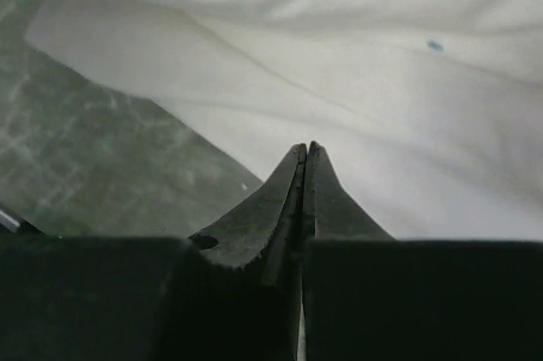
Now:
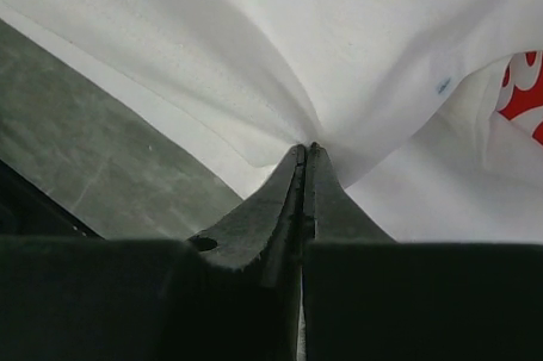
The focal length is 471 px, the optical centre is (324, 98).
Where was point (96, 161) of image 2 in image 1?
hidden
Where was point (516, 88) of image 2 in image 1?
out of view
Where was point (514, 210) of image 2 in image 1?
out of view
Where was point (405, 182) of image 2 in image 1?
hidden
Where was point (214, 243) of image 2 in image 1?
on the gripper
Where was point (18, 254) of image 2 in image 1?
on the gripper
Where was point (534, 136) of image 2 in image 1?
out of view
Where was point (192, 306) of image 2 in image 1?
on the gripper
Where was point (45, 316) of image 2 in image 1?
on the gripper
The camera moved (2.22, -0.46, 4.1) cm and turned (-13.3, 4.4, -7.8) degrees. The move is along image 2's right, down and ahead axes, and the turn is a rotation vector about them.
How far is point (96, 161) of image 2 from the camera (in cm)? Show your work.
Match in image 1: hidden, so can't triangulate
Estimated depth ≈ 25.5 cm
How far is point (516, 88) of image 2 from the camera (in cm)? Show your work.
Match in image 1: out of view, so can't triangulate
Estimated depth ≈ 18.0 cm
